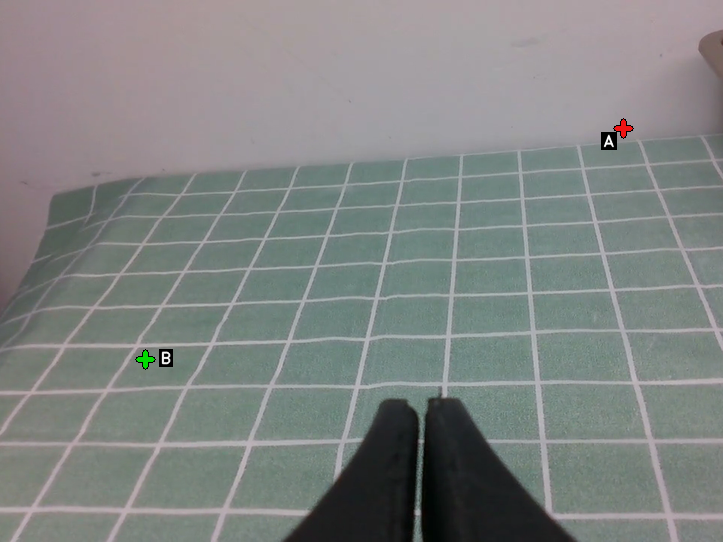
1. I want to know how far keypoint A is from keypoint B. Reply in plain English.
Close to 401 millimetres.
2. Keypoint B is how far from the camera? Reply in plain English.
I'd estimate 406 millimetres.
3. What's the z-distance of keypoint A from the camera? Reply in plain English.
Estimated at 543 millimetres.
